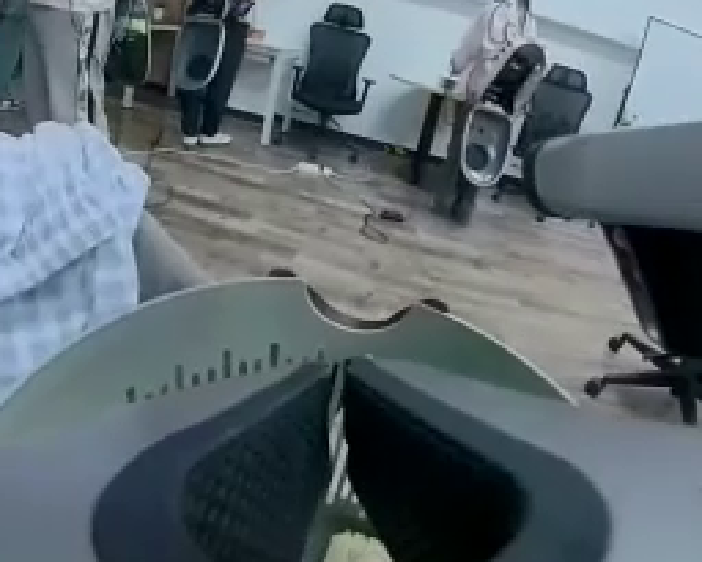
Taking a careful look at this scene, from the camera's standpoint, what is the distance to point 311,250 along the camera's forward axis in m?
1.72

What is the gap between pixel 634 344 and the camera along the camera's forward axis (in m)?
1.63

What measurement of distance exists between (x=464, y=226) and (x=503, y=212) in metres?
0.51

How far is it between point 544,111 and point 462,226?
1.32m

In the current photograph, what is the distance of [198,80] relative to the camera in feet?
6.55

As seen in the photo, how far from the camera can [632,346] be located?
1.69 meters

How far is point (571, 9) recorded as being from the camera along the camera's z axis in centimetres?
246.7

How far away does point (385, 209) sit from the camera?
2.21 metres

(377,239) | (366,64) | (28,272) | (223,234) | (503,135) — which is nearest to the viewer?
(28,272)

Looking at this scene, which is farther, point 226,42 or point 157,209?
point 226,42

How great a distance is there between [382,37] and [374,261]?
6.427 feet

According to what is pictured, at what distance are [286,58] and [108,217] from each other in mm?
2668

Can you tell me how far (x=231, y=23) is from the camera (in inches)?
75.03

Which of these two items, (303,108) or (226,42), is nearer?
(226,42)

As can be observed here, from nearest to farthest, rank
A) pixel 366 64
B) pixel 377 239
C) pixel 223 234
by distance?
1. pixel 223 234
2. pixel 377 239
3. pixel 366 64

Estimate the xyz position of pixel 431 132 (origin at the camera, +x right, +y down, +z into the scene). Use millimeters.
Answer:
(595, -1049, 2811)

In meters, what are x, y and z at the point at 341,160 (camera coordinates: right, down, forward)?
(-0.063, -0.799, 2.665)

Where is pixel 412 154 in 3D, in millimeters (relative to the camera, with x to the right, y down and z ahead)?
(491, -972, 3101)

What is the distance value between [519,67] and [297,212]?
1.47 meters

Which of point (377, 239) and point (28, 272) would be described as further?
point (377, 239)

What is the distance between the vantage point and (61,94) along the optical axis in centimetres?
116.2

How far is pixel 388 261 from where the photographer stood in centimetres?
180.8

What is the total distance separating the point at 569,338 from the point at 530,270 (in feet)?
1.65
